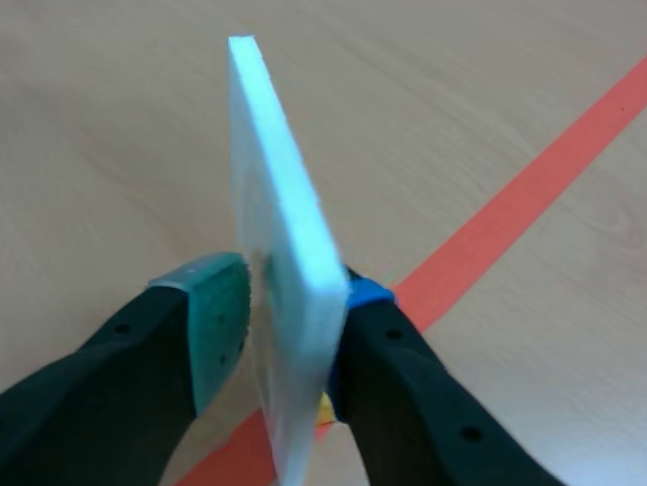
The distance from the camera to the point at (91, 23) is 11 in.
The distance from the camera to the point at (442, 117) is 10 in.
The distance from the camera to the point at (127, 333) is 3 in.
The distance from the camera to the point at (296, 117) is 10 in.
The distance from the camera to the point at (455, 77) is 11 in.
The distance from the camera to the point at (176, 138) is 9 in.
